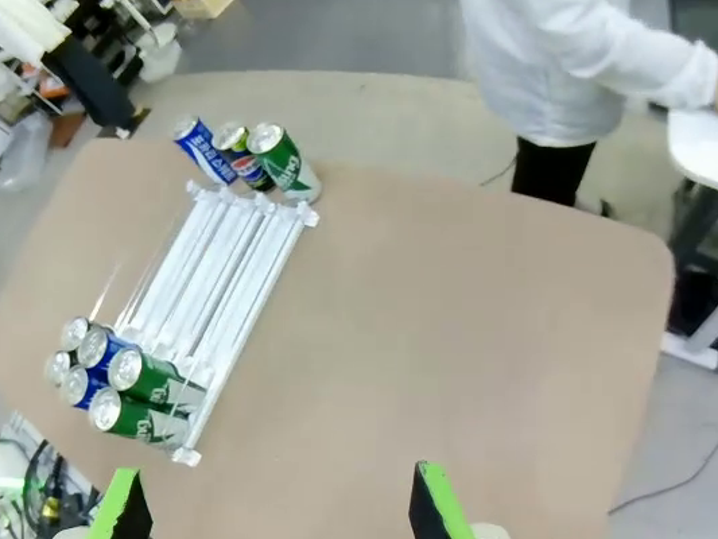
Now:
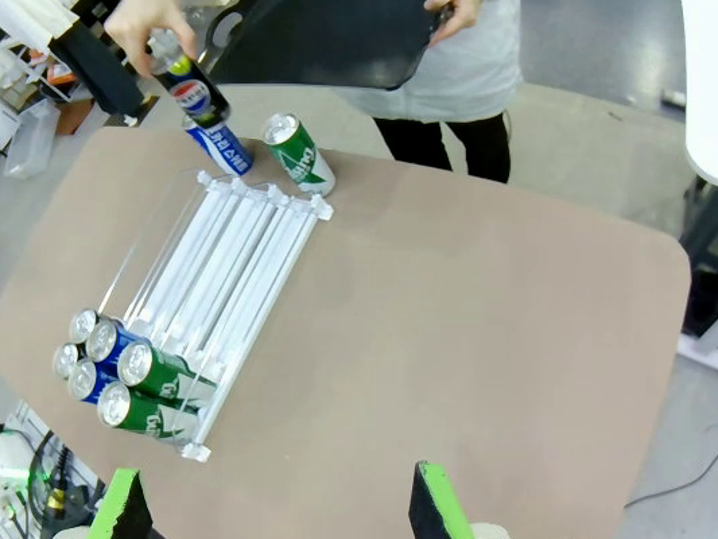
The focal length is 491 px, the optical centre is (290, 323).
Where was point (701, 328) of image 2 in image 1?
[690, 327]
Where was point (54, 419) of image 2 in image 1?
[47, 426]
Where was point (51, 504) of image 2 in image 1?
[46, 513]
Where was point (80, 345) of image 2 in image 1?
[71, 352]
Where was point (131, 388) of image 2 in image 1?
[121, 393]
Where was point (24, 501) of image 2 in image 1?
[20, 510]
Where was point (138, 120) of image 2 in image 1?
[129, 132]
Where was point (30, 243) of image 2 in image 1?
[23, 254]
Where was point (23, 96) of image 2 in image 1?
[16, 109]
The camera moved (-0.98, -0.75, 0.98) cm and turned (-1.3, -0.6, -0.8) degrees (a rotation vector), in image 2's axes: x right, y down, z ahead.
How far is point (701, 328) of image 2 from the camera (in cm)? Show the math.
Same point in image 1: (690, 327)
Lens distortion: too large to triangulate
Estimated depth ≈ 104.9 cm
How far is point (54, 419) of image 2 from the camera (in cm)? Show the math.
Same point in image 1: (47, 426)
Lens distortion: too large to triangulate
Estimated depth ≈ 77.6 cm
